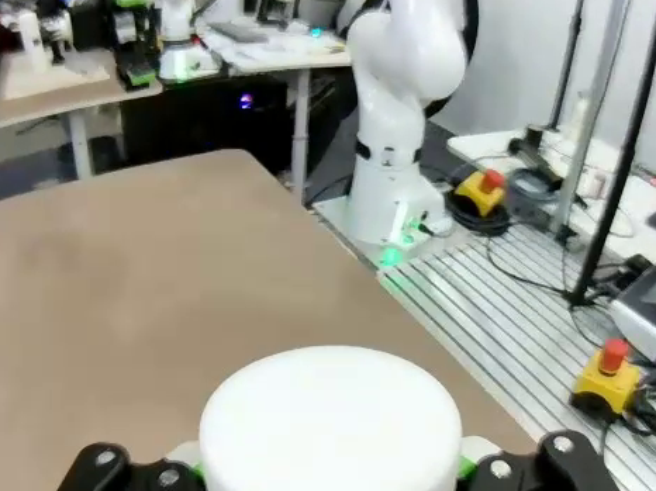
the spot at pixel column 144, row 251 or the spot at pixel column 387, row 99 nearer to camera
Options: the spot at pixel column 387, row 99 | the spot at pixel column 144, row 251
the spot at pixel column 144, row 251

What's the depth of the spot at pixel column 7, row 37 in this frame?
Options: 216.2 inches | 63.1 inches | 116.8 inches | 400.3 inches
116.8 inches

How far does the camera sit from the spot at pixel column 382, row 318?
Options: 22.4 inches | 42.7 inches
22.4 inches

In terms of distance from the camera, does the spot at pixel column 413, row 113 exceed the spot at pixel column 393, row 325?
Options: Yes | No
Yes

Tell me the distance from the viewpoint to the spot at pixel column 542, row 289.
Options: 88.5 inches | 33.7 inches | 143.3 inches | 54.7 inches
33.7 inches

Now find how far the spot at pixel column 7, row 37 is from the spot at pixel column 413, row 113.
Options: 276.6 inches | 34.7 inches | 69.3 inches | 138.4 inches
138.4 inches

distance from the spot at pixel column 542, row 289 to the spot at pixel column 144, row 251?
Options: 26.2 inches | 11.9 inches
26.2 inches

